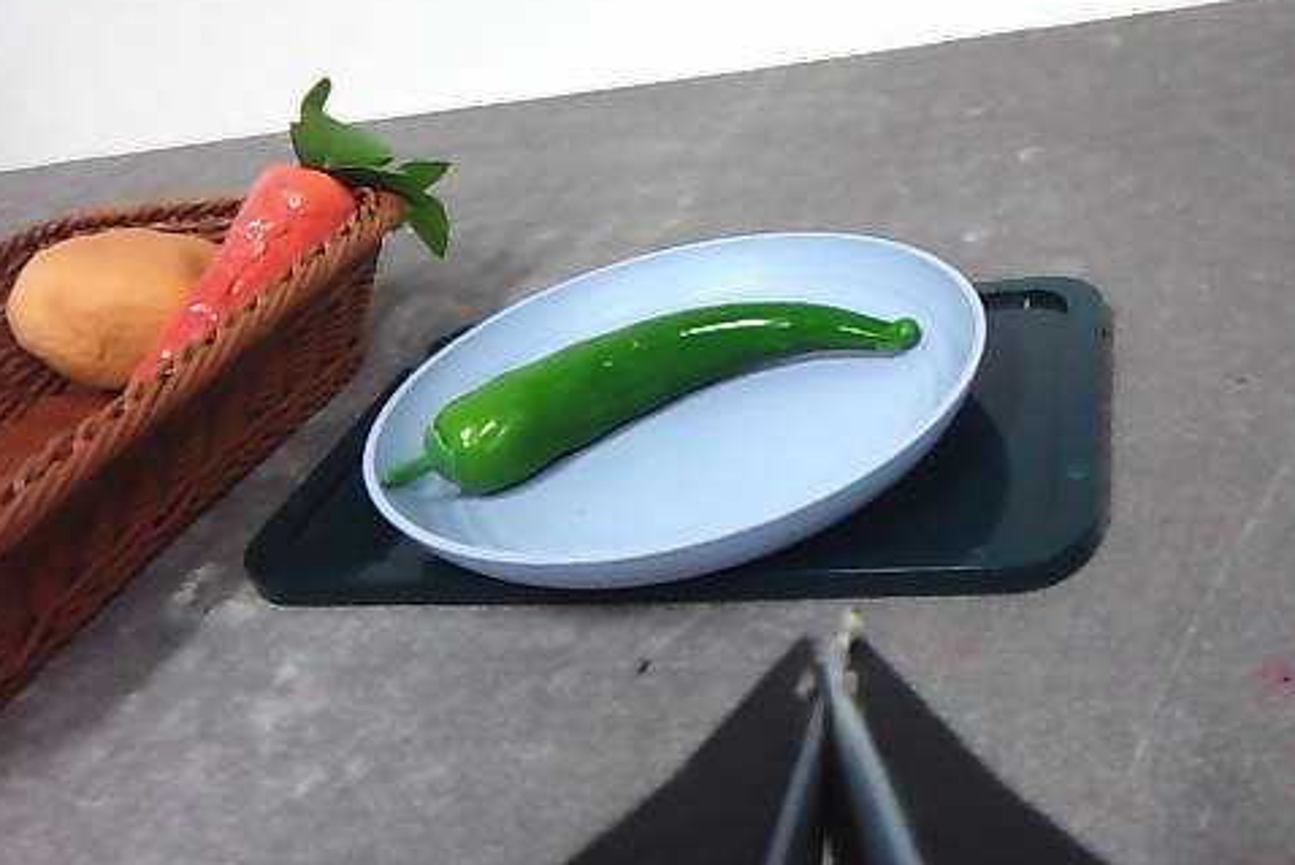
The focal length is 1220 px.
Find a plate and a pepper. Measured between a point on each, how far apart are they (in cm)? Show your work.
Plate: at (757, 462), depth ≈ 38.1 cm
Pepper: at (491, 437), depth ≈ 37.7 cm
Offset across the image ≈ 8.2 cm
Depth offset = 38.1 − 37.7 = 0.4 cm
Straight-line distance = √(offset across the image² + depth offset²) = √(8.2² + 0.4²) = 8.2 cm
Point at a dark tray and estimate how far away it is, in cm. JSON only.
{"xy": [1003, 511], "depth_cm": 34.1}
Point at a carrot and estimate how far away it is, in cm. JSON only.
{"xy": [299, 204], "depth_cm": 47.0}
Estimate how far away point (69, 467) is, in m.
0.344
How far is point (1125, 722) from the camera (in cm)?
27.6
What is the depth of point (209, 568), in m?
0.401
